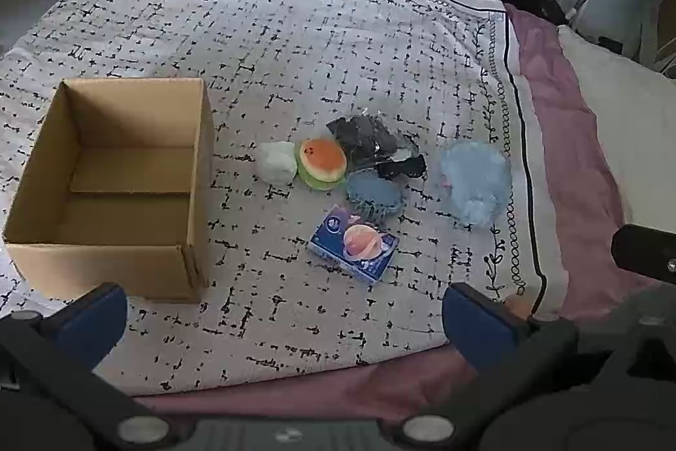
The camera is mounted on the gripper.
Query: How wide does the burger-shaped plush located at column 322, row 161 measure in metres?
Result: 0.049
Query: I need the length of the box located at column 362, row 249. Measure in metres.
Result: 0.070
